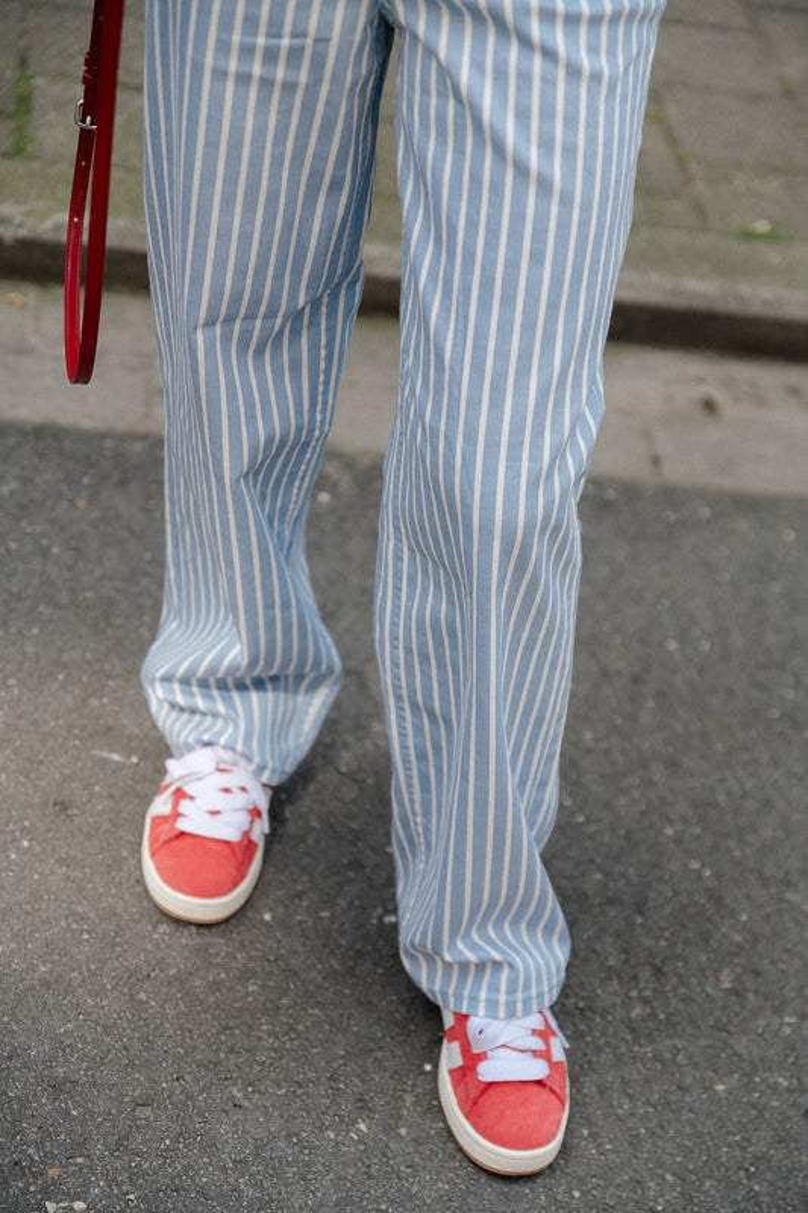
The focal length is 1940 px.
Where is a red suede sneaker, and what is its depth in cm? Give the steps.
Pixel: (205, 836)
Endpoints: (190, 921), (220, 746)
Span in pixels = sqrt((220 - 190)^2 + (921 - 746)^2) = 178 px
True span: about 14.8 cm
Depth = focal length * true span / span in pixels = 1940 * 14.8 / 178 = 161.3 cm
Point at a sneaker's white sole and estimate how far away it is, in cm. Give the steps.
Pixel: (485, 1147)
Endpoints: (438, 1097), (543, 1169)
Span in pixels = sqrt((543 - 438)^2 + (1169 - 1097)^2) = 127 px
True span: about 9.6 cm
Depth = focal length * true span / span in pixels = 1940 * 9.6 / 127 = 146.6 cm
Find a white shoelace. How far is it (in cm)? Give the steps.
Pixel: (217, 793)
Endpoints: (169, 758), (267, 833)
Span in pixels = sqrt((267 - 169)^2 + (833 - 758)^2) = 123 px
True span: about 10.4 cm
Depth = focal length * true span / span in pixels = 1940 * 10.4 / 123 = 164.0 cm
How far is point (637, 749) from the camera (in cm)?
186.8
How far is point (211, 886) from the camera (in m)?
1.593
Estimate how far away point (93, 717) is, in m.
1.783
